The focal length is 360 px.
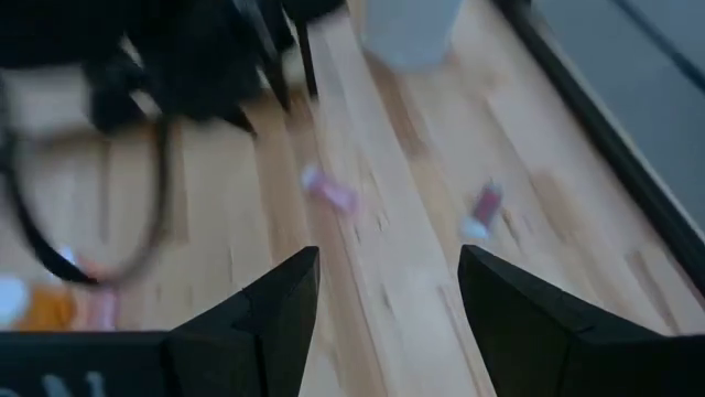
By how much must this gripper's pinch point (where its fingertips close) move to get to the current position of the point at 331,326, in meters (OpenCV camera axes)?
(-0.037, 0.104, 0.236)

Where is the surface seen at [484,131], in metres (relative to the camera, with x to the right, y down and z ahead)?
(0.158, -0.086, 0.445)

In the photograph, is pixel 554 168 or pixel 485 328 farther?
pixel 554 168

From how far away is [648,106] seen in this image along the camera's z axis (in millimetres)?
1507

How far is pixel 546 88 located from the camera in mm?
473

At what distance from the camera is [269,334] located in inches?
2.56

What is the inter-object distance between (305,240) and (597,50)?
191.6 cm

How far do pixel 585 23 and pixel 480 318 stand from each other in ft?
7.248

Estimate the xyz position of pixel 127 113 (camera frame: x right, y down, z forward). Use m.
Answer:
(-0.147, -0.056, 0.225)

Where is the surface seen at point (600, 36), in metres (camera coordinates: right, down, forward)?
(1.187, -0.798, 1.720)

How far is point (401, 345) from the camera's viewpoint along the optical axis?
0.335 metres

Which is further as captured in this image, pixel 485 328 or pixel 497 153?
pixel 497 153

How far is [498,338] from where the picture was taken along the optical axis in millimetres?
81

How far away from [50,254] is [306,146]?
0.309 m

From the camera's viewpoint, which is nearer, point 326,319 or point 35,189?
point 326,319

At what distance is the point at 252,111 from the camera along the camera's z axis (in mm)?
472

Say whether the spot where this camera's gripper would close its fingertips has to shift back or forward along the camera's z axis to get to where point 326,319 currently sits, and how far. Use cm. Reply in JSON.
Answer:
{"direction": "forward", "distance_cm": 24.0}

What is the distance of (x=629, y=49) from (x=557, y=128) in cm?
173.0

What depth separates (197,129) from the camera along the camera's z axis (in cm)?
46.2

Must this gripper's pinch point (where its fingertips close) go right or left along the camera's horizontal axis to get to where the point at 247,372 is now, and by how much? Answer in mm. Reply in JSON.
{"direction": "left", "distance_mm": 28}

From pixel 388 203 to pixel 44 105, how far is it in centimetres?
43.5

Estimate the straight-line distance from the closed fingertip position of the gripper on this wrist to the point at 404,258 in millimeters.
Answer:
271

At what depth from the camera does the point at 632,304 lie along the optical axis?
13.54 inches

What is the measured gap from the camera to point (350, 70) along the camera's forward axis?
1.645ft

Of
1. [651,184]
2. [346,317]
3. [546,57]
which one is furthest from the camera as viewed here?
[546,57]

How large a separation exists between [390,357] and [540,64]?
1.422ft

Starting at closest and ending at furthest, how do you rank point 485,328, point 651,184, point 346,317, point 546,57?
point 485,328 → point 346,317 → point 651,184 → point 546,57
